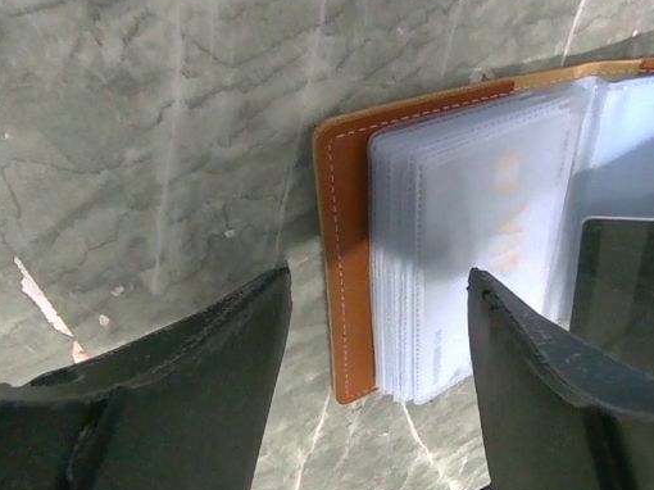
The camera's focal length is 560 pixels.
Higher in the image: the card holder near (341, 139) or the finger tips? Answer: the card holder near (341, 139)
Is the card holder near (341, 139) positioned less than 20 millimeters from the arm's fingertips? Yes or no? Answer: no
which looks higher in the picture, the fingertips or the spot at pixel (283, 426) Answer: the fingertips
